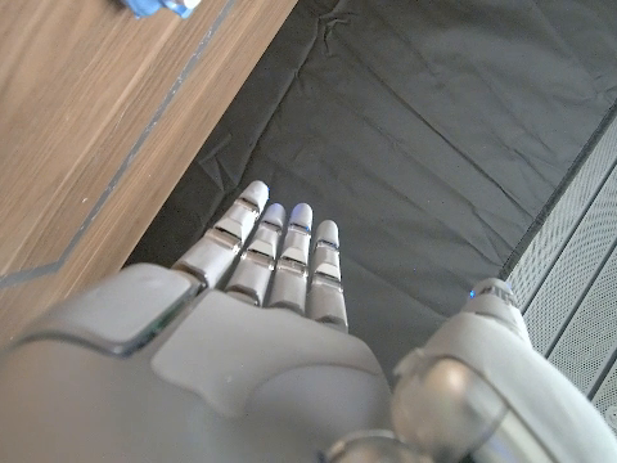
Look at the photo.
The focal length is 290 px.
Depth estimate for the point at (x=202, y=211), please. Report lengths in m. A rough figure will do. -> 0.66 metres
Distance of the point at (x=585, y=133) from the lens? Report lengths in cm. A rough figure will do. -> 81 centimetres
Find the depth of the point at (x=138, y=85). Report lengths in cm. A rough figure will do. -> 30 centimetres
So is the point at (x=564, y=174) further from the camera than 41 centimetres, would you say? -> Yes
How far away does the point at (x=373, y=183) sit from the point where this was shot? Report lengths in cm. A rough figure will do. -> 72 centimetres
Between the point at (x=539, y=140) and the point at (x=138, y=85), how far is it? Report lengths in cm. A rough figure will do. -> 94 centimetres
